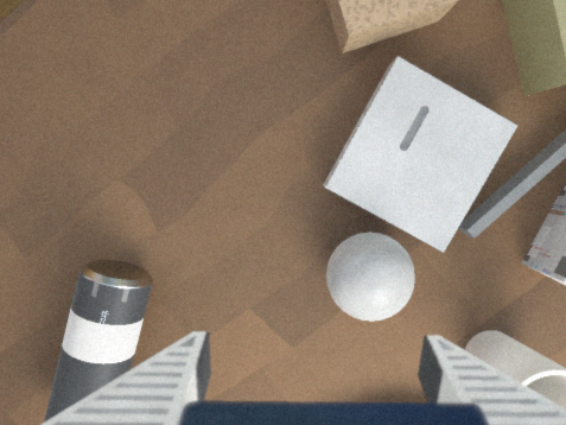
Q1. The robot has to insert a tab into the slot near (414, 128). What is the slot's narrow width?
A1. 7 millimeters

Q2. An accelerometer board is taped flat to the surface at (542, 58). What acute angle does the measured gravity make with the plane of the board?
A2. 0°

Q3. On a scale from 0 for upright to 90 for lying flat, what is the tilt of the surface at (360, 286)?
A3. 69°

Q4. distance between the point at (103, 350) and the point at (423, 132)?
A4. 284 millimeters

